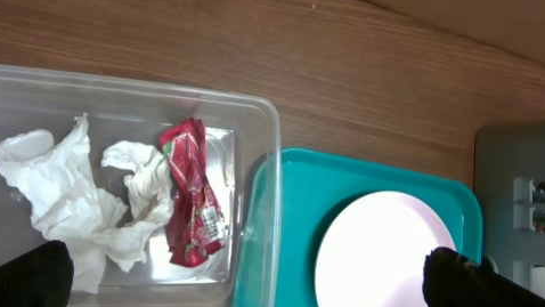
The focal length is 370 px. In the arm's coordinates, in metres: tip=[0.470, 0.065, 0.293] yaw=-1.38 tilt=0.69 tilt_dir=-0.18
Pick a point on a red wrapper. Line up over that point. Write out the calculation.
Red wrapper: pixel (194, 228)
Going straight down, the gripper lands at: (169, 214)
Gap right in the picture ≈ 0.023 m
Gap up in the picture ≈ -0.013 m
Picture right, in the arm's axes = (cos(yaw), sin(yaw)) = (cos(-1.38), sin(-1.38)) = (0.190, -0.982)
Picture up, in the arm's axes = (-sin(yaw), cos(yaw)) = (0.982, 0.190)
Move = gap right × picture right + gap up × picture up = 0.023 × (0.190, -0.982) + (-0.013) × (0.982, 0.190) = (-0.008, -0.025) m
New position = tip + move = (0.470, 0.065) + (-0.008, -0.025) = (0.462, 0.040) m
Length of the move = √((-0.008)² + (-0.025)²) = 0.026 m
Lined up already (within 0.02 m)? 0.026 ≥ 0.02, so no
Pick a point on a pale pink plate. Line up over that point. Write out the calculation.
Pale pink plate: pixel (387, 232)
Going straight down, the gripper lands at: (169, 214)
Gap right in the picture ≈ 0.251 m
Gap up in the picture ≈ -0.023 m
Picture right, in the arm's axes = (cos(yaw), sin(yaw)) = (cos(-1.38), sin(-1.38)) = (0.190, -0.982)
Picture up, in the arm's axes = (-sin(yaw), cos(yaw)) = (0.982, 0.190)
Move = gap right × picture right + gap up × picture up = 0.251 × (0.190, -0.982) + (-0.023) × (0.982, 0.190) = (0.025, -0.251) m
New position = tip + move = (0.470, 0.065) + (0.025, -0.251) = (0.495, -0.186) m
Length of the move = √(0.025² + (-0.251)²) = 0.252 m
Lined up already (within 0.02 m)? 0.252 ≥ 0.02, so no
